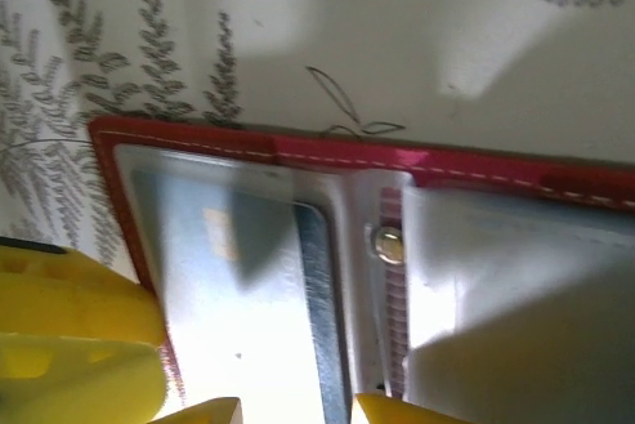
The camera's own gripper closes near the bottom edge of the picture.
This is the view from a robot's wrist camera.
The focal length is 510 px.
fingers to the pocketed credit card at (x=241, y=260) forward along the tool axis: 2.2 centimeters.
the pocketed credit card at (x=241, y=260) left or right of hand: Left.
